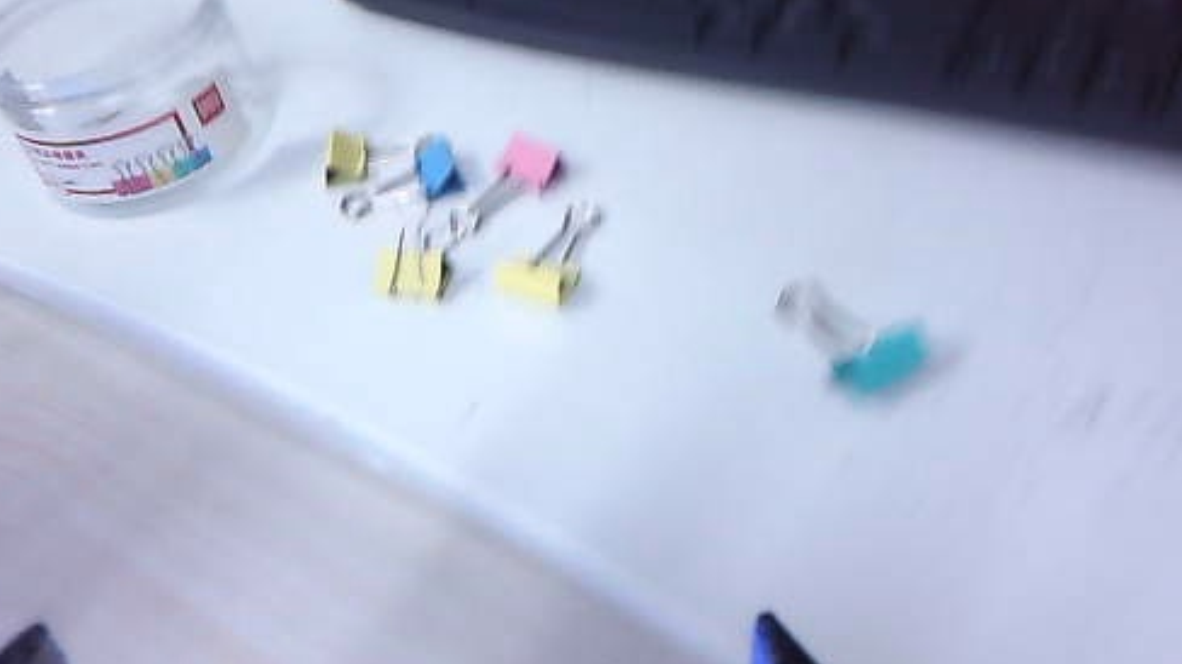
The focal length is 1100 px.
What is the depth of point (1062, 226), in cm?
35.5
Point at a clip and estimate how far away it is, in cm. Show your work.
Position in the image: (873, 359)
Edge pixels: (777, 313), (913, 370)
Apparent size = sqrt((913 - 777)^2 + (370 - 313)^2) = 147 px
True size ≈ 4.6 cm
Depth = focal length * true size / apparent size = 1100 * 4.6 / 147 = 34.4 cm
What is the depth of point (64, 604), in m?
0.383
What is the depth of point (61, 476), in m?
0.426
